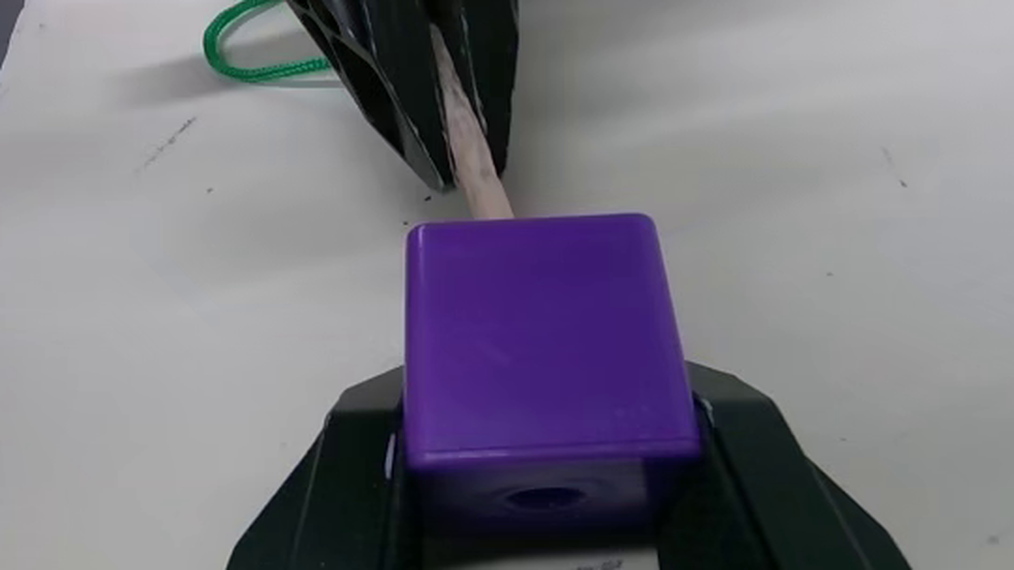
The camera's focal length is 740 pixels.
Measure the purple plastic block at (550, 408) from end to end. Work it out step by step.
Physical size ≈ 3.5 cm
Edge pixels: (541, 220), (556, 529)
Size in the image = √((556 - 541)² + (529 - 220)²) = 309 px
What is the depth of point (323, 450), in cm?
6.9
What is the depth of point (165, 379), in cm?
11.0
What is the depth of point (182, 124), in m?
0.149
